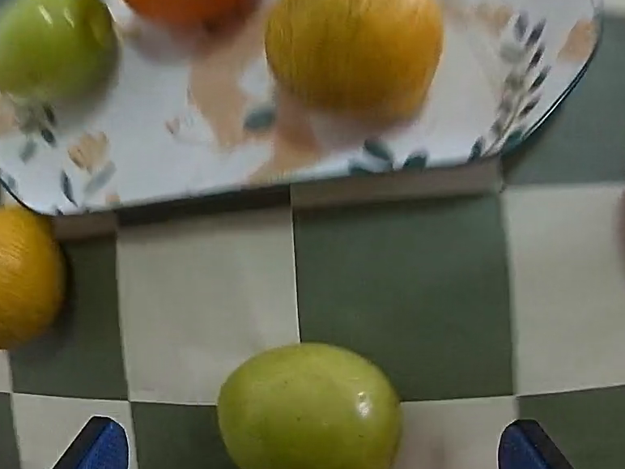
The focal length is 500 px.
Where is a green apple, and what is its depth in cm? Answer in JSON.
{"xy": [308, 416], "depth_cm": 14.1}
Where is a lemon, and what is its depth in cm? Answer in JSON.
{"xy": [2, 281], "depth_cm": 17.0}
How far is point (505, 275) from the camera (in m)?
0.172
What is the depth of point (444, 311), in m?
0.177
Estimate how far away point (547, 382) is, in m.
0.167
